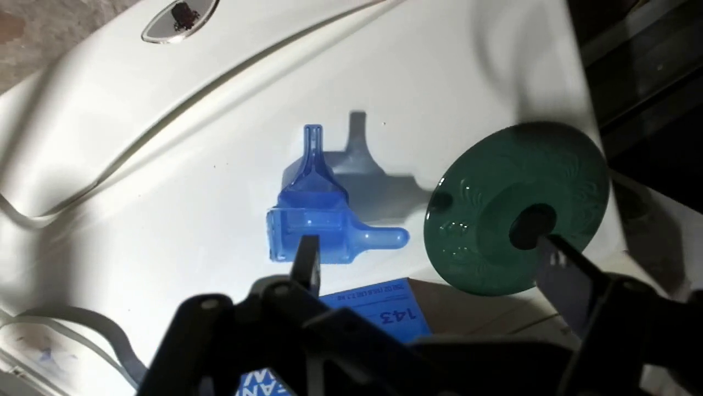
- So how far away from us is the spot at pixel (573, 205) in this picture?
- Estimated at 51.1 centimeters.
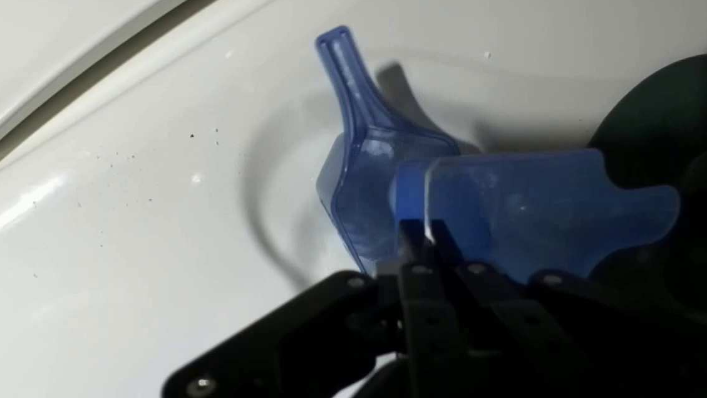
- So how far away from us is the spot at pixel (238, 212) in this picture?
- Estimated at 25.4 centimeters.
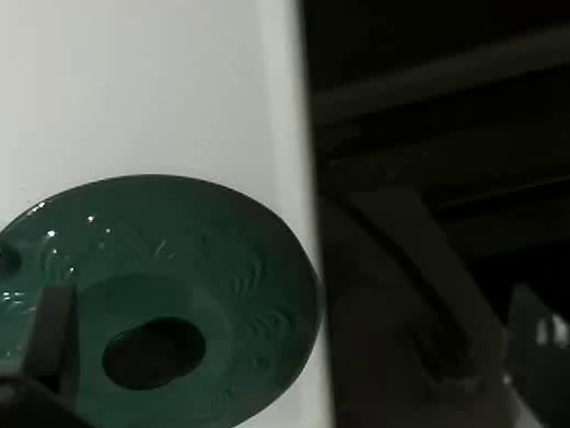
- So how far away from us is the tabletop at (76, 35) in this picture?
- Estimated at 43.6 centimeters.
